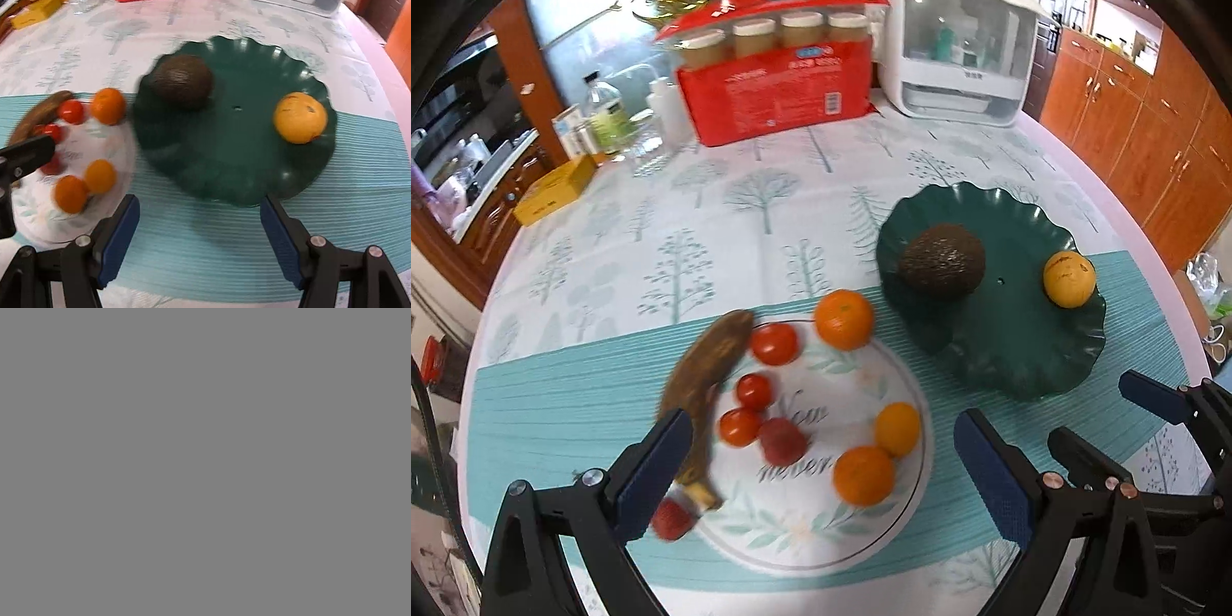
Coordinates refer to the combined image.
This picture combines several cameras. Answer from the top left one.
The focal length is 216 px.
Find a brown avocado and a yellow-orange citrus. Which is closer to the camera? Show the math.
Brown avocado: at (183, 81), depth: about 21.2 cm
Yellow-orange citrus: at (300, 117), depth: about 18.9 cm
Comparison: 18.9 < 21.2
Closer: yellow-orange citrus
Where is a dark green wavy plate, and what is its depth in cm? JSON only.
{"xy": [234, 170], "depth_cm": 20.8}
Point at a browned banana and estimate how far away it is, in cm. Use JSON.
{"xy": [41, 116], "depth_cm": 23.1}
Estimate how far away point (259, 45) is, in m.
0.285
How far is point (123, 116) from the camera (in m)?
0.255
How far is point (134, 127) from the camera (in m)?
0.216
